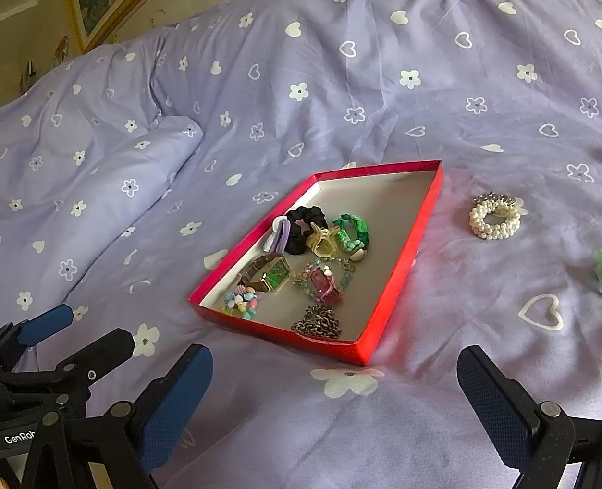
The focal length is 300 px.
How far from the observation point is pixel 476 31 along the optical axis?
1.307ft

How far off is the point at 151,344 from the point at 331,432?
0.23 metres

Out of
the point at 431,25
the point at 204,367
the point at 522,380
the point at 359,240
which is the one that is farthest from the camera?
the point at 431,25

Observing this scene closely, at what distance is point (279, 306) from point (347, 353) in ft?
0.36

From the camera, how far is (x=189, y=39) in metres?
0.68

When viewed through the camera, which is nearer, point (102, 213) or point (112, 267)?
point (112, 267)

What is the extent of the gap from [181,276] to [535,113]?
0.65 metres

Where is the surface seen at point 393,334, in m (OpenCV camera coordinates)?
(0.065, 0.063, 0.195)

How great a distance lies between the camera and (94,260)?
543 mm

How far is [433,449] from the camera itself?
10.3cm

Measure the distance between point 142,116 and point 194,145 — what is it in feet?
0.92

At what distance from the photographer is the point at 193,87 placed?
0.72m

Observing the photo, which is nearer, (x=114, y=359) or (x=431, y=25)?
(x=114, y=359)

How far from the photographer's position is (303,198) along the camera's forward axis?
0.45 m

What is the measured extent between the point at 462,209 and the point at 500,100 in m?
0.33

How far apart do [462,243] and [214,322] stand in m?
0.26

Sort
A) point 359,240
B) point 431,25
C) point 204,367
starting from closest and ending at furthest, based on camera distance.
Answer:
point 204,367, point 359,240, point 431,25

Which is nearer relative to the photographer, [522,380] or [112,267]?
[522,380]

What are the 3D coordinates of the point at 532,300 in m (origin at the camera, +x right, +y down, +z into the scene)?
(0.171, 0.040, 0.168)

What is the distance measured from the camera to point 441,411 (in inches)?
4.66

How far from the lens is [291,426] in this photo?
0.14 metres

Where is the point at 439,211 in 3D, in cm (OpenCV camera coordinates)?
(15.4, -3.9, 30.4)

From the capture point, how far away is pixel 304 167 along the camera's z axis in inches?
21.00
